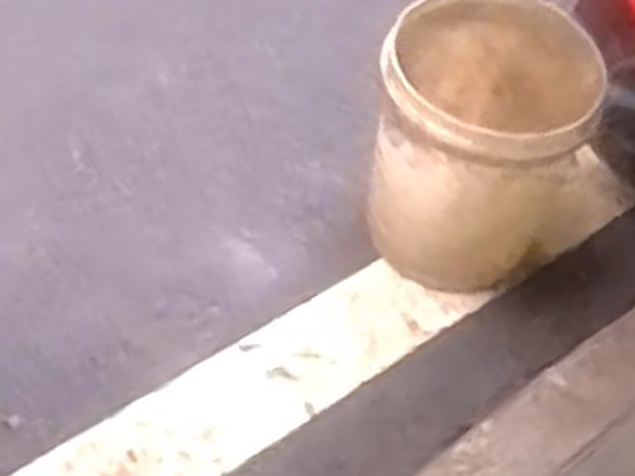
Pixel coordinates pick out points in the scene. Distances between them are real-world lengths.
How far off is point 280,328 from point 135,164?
342mm

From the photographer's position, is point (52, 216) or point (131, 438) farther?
point (52, 216)

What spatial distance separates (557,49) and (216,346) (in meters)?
0.632

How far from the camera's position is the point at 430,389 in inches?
66.20

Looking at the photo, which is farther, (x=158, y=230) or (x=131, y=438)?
(x=158, y=230)

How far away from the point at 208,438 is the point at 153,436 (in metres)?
0.076

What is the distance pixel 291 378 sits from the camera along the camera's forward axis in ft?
5.450

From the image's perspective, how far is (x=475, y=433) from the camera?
62.36 inches

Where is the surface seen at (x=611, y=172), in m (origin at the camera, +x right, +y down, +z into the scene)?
(0.453, -0.100, 1.819)

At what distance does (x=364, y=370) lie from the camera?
5.518 feet

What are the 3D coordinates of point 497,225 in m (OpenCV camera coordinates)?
(0.261, -0.018, 1.721)

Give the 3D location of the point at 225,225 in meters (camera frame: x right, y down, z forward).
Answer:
(-0.133, -0.018, 1.756)

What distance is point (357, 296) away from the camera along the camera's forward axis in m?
1.731

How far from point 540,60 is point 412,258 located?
34.1 centimetres

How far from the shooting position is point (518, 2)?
1650 mm

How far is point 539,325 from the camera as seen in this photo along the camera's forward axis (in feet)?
5.693

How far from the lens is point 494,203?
163.1 centimetres

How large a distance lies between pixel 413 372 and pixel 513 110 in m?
0.403

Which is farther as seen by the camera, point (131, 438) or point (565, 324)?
point (565, 324)

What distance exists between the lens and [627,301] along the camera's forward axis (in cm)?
174.6

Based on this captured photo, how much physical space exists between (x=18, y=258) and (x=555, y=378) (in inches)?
30.09
